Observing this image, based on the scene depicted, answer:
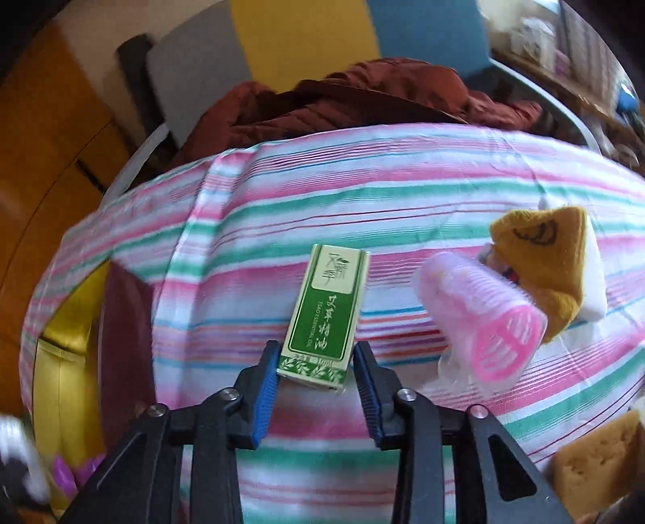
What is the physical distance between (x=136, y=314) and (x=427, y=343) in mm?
211

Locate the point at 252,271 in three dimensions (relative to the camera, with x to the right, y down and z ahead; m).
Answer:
(-0.046, -0.007, 0.174)

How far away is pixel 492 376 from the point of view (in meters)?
0.064

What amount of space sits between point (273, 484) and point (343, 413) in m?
0.060

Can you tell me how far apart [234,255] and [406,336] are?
0.137m

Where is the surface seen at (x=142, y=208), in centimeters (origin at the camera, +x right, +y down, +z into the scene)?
(-25.7, -10.8, 28.8)

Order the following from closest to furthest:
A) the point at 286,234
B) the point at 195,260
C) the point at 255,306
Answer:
the point at 255,306
the point at 286,234
the point at 195,260

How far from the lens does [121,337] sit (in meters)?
0.134

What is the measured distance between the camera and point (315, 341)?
0.105 m

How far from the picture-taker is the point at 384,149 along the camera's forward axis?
0.210 metres

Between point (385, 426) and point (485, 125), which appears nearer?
point (385, 426)

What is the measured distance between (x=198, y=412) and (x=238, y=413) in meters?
0.015

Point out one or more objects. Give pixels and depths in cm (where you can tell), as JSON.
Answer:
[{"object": "yellow sponge", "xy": [596, 463]}, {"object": "small green essential-oil box", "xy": [326, 306], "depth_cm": 11.1}, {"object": "yellow plush toy", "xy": [552, 262]}, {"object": "striped sheet", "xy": [403, 181], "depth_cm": 18.4}, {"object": "pink hair roller", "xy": [484, 322], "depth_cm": 6.8}, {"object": "red-brown jacket", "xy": [363, 93], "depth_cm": 27.3}]

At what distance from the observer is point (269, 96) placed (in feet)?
1.111

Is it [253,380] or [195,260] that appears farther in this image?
[195,260]

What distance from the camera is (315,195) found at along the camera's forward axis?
19.7cm

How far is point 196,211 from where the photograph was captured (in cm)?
22.9

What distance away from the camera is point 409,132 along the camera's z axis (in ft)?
0.713
